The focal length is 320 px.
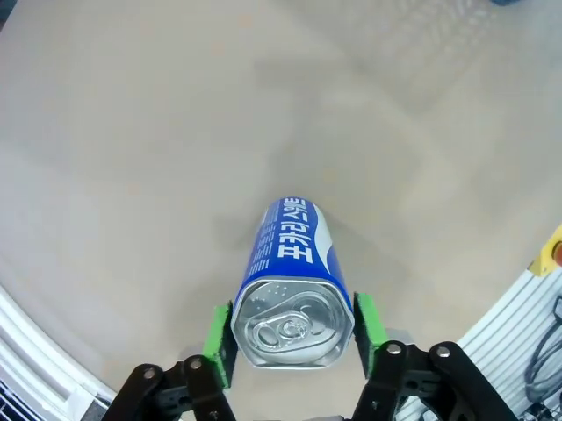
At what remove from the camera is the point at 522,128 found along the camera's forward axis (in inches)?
8.57

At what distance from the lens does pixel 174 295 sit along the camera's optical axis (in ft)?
0.892

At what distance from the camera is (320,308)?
0.123 meters

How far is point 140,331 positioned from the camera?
286 mm

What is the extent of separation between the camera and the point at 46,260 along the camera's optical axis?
0.267 meters

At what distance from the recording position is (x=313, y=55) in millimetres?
210

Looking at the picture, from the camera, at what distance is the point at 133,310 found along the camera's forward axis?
279 millimetres

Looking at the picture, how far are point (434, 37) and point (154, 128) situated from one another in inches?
9.17

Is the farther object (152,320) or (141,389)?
(152,320)

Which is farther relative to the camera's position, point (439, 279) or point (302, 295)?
point (439, 279)

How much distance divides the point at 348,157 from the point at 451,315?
0.604ft

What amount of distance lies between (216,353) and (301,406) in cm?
25.7

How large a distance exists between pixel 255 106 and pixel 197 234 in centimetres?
11.3

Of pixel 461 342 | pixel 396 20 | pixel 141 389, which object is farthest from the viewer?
pixel 461 342

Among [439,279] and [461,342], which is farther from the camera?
[461,342]

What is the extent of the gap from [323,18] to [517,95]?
0.179 metres

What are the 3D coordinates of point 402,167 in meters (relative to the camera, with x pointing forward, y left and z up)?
(0.234, -0.090, 0.046)

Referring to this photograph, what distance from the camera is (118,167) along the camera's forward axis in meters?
0.238

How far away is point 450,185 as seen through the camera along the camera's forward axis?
0.776 feet

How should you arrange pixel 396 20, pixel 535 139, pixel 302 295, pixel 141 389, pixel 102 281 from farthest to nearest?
pixel 102 281 → pixel 535 139 → pixel 396 20 → pixel 302 295 → pixel 141 389

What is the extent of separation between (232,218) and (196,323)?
0.110 metres

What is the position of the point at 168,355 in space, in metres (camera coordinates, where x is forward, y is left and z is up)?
(0.295, 0.123, -0.133)

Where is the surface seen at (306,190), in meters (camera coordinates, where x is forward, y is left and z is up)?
(0.241, -0.014, 0.028)
